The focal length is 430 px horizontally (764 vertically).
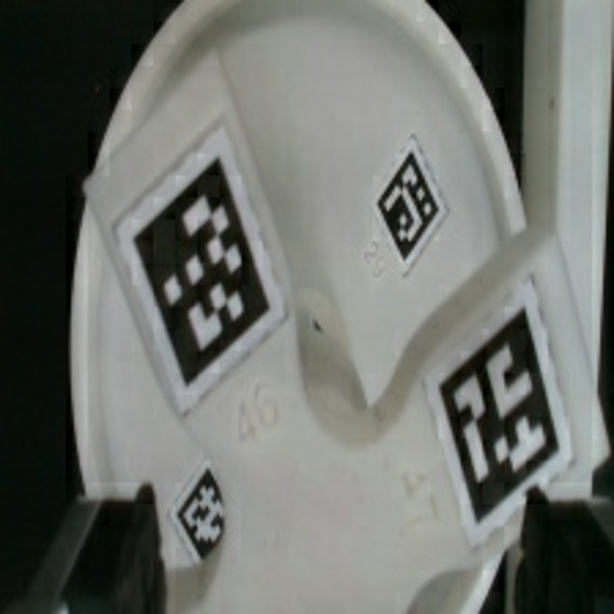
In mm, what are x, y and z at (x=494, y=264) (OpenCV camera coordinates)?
(41, -5, 98)

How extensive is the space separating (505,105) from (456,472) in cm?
13.6

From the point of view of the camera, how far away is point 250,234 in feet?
0.281

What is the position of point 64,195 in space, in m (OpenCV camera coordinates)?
(-0.111, -0.027, 0.195)

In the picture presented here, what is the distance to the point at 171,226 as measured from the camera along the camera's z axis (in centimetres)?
8.6

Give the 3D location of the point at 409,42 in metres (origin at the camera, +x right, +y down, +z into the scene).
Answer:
(0.041, -0.061, 0.182)

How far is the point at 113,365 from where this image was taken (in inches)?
7.76

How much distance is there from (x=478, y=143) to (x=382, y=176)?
0.041 meters

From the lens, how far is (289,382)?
0.089 m

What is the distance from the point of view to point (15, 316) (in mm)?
200

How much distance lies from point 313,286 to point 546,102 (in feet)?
0.348

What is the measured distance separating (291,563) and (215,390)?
27 millimetres

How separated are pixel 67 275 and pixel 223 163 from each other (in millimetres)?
148

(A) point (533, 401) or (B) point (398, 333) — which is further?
(B) point (398, 333)

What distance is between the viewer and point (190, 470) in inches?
7.98

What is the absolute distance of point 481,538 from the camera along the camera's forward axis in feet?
0.306

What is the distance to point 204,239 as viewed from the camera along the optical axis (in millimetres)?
86

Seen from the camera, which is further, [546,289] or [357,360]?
[357,360]

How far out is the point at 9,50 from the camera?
18.9cm

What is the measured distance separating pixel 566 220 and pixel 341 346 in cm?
9.6

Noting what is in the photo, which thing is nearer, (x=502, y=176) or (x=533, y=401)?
(x=533, y=401)
